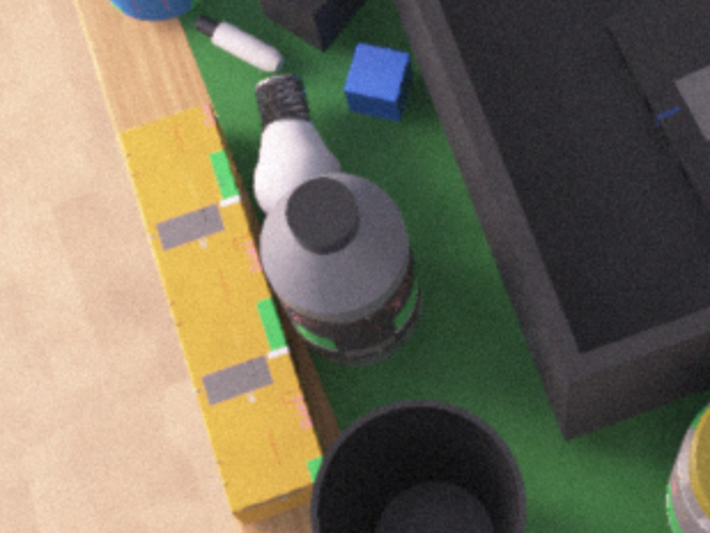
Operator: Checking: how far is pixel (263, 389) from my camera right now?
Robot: about 775 mm
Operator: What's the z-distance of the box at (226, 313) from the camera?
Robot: about 788 mm
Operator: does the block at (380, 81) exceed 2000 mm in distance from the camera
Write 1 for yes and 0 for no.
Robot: 0
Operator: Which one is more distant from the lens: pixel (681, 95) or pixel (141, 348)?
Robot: pixel (141, 348)
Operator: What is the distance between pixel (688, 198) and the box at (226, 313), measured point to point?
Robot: about 234 mm
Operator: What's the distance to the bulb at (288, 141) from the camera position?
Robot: about 809 mm
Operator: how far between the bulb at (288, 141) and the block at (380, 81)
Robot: about 57 mm
